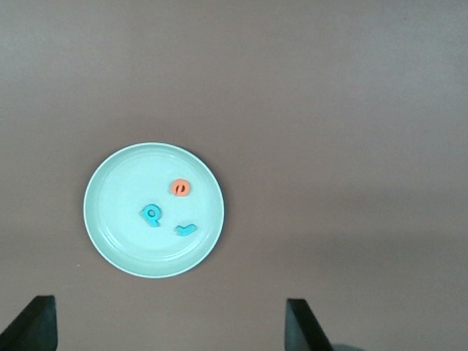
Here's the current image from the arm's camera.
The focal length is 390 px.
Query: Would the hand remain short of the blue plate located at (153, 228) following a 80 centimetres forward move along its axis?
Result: no
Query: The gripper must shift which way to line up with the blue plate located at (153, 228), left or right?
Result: left
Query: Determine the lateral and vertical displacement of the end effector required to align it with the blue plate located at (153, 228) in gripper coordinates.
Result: left by 5.4 centimetres / down by 8.1 centimetres
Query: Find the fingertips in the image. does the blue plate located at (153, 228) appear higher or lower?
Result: higher
